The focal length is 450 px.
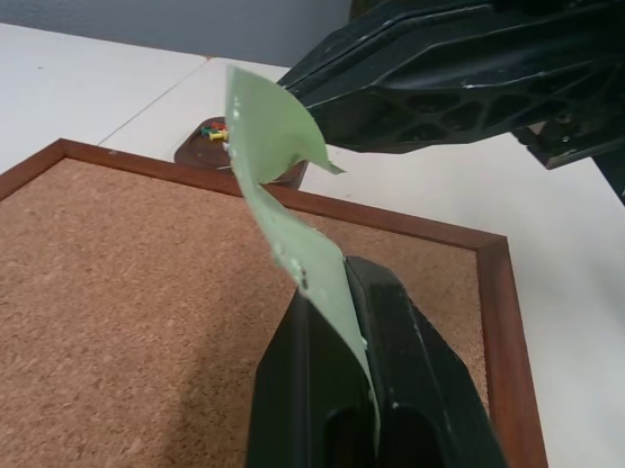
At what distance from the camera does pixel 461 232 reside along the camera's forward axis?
256mm

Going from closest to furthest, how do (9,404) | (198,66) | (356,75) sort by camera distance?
(356,75) < (9,404) < (198,66)

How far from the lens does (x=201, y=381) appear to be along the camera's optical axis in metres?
0.163

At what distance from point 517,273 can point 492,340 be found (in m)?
0.067

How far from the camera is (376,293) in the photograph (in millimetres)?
77

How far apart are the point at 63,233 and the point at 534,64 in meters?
0.219

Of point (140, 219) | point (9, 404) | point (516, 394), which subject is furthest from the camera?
point (140, 219)

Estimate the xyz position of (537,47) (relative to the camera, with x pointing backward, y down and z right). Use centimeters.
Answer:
(-9.0, -3.8, 4.6)

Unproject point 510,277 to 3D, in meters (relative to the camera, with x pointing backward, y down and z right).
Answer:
(-0.228, 0.023, 0.102)

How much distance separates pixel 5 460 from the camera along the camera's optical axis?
0.133 metres

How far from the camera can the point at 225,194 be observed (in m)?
0.266

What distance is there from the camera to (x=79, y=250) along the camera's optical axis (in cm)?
21.2

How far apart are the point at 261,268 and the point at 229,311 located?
3.2 centimetres

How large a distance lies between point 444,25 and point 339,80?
0.080 ft

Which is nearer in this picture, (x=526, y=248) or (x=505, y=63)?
(x=505, y=63)

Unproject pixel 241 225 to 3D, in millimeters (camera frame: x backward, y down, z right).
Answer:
(-242, -5, -39)

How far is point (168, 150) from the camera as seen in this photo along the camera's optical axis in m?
0.314

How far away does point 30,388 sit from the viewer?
153 millimetres

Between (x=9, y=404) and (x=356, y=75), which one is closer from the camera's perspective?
(x=356, y=75)

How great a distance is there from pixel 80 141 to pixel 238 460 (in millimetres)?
258

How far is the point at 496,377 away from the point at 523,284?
7.9 cm

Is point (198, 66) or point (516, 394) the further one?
point (198, 66)

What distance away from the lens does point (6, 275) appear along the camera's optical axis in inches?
7.64
